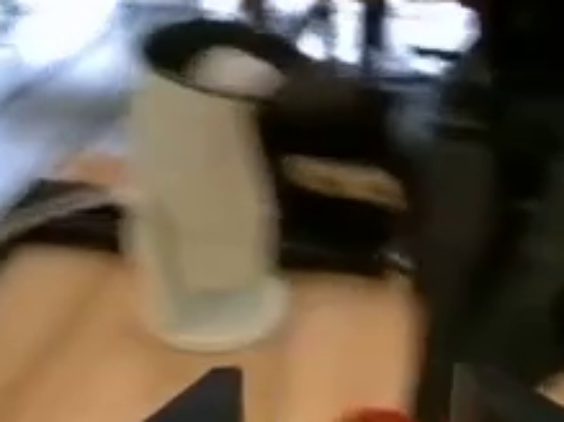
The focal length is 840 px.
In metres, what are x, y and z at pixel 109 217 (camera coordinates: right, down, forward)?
(-0.144, 0.006, 0.697)

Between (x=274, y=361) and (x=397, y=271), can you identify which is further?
(x=397, y=271)

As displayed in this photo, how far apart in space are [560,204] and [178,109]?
0.31m

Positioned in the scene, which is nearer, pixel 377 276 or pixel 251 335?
pixel 251 335

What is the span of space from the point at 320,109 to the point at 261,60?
276 millimetres

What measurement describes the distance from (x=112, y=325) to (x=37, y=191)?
201mm

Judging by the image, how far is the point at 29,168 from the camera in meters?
2.98

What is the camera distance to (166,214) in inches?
20.63

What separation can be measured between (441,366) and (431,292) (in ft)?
0.07

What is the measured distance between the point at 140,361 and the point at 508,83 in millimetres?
372

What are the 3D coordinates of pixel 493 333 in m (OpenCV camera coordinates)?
(0.049, 0.028, 0.191)

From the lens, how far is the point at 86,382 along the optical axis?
0.52 meters

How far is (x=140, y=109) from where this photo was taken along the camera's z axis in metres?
0.50

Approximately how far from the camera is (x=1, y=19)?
4583mm

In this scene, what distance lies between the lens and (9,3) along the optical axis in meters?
4.69

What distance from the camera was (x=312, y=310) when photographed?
60.0cm

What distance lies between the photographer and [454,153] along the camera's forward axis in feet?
0.72

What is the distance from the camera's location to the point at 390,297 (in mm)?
619

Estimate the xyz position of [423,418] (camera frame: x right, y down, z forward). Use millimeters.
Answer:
(32, 46, 184)

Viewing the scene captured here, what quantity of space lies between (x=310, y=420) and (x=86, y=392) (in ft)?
0.47
